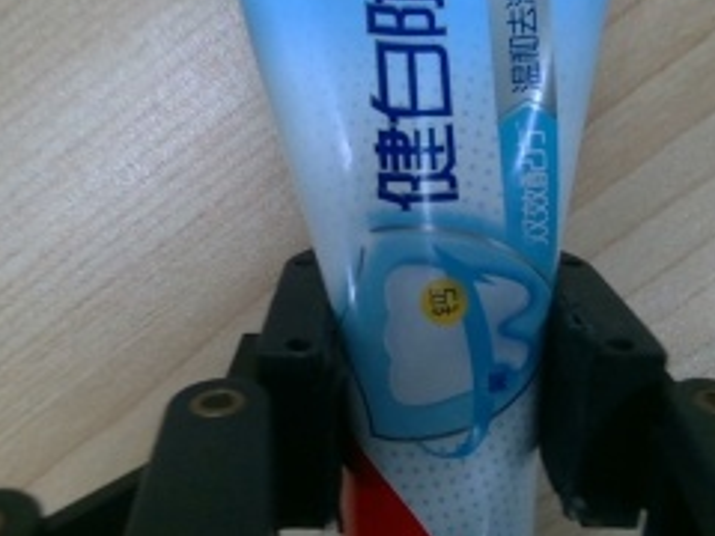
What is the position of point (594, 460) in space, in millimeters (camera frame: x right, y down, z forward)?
(28, 23, 76)

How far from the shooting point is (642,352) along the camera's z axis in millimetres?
72

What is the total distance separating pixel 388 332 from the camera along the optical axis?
77 millimetres

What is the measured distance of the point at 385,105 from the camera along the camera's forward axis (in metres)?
0.073

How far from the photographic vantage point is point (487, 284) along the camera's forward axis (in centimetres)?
7.6

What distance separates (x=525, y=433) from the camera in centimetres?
8.1

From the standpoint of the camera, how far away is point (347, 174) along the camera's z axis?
0.246 ft

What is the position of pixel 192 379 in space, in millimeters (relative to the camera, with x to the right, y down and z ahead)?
(-31, 21, 122)

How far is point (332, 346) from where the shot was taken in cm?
7.9

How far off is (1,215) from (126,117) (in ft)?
0.097

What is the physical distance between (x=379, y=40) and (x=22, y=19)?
69mm

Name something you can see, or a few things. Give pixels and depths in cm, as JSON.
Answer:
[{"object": "toothpaste tube", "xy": [436, 203], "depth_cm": 7.4}]

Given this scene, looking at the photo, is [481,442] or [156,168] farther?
[156,168]

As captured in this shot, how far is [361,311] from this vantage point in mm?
78

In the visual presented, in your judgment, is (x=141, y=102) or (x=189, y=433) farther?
(x=141, y=102)
